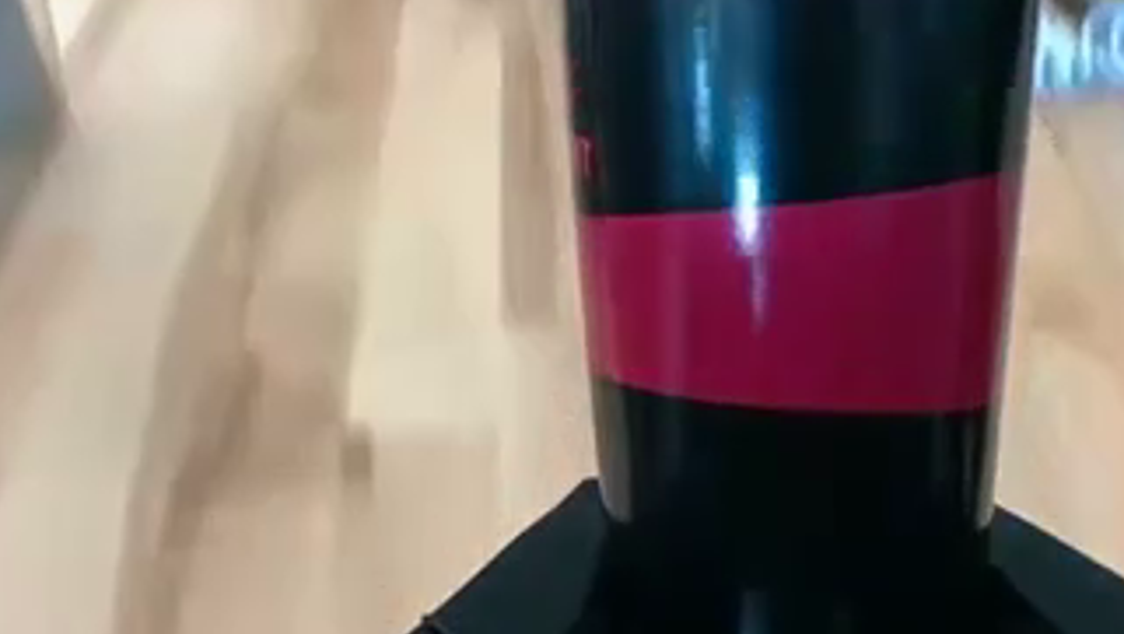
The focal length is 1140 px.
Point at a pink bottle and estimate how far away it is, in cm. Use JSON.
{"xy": [803, 260], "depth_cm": 7.2}
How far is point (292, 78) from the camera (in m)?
0.458
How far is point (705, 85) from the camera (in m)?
0.070
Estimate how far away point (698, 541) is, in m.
0.081
